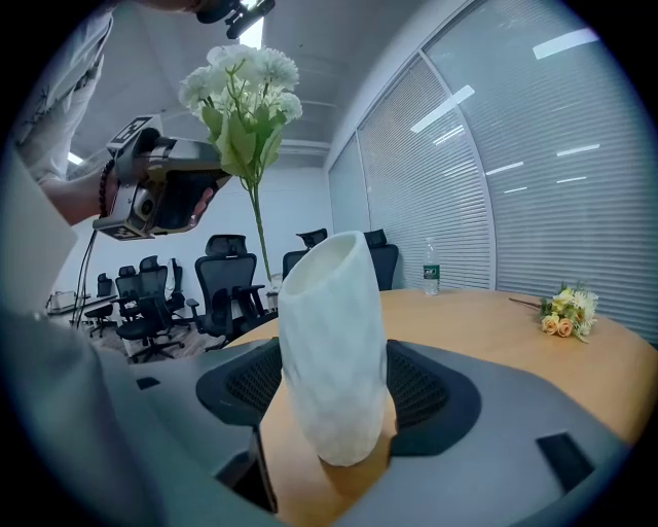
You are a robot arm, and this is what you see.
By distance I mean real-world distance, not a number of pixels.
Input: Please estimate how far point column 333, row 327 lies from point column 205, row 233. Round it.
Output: Looks like 315 centimetres.
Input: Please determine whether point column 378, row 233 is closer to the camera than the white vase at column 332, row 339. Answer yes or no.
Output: no
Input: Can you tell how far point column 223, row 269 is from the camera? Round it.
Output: Approximately 109 centimetres.
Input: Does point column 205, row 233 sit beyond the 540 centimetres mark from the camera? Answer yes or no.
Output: no
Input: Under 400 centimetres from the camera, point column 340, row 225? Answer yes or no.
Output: yes
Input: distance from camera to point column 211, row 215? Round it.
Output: It's roughly 229 centimetres from the lens.
